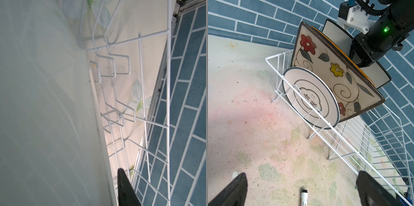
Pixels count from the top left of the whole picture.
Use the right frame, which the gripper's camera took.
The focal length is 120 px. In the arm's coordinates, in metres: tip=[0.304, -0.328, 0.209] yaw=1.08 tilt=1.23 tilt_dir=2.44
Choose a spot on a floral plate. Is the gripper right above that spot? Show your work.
Floral plate: pixel (340, 75)
Going straight down, the gripper lands at: (244, 203)
Error right in the picture ≈ 0.104 m
Error up in the picture ≈ 0.195 m
Picture right, in the arm's axes = (cos(yaw), sin(yaw)) = (cos(1.08), sin(1.08)) = (0.471, 0.882)
Picture up, in the arm's axes = (-sin(yaw), cos(yaw)) = (-0.882, 0.471)
Move = error right · picture right + error up · picture up = 0.104 · (0.471, 0.882) + 0.195 · (-0.882, 0.471) = (-0.123, 0.184) m
New position = tip + move = (0.304, -0.328) + (-0.123, 0.184) = (0.181, -0.144) m
Distance to move = √((-0.123)² + 0.184²) = 0.221 m
Lined up (within 0.02 m)? 0.221 ≥ 0.02, so no
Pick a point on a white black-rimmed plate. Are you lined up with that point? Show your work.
White black-rimmed plate: pixel (382, 75)
Going straight down, the gripper lands at: (244, 203)
Error right in the picture ≈ 0.201 m
Error up in the picture ≈ 0.213 m
Picture right, in the arm's axes = (cos(yaw), sin(yaw)) = (cos(1.08), sin(1.08)) = (0.471, 0.882)
Picture up, in the arm's axes = (-sin(yaw), cos(yaw)) = (-0.882, 0.471)
Move = error right · picture right + error up · picture up = 0.201 · (0.471, 0.882) + 0.213 · (-0.882, 0.471) = (-0.093, 0.278) m
New position = tip + move = (0.304, -0.328) + (-0.093, 0.278) = (0.211, -0.050) m
Distance to move = √((-0.093)² + 0.278²) = 0.293 m
Lined up (within 0.02 m)? 0.293 ≥ 0.02, so no
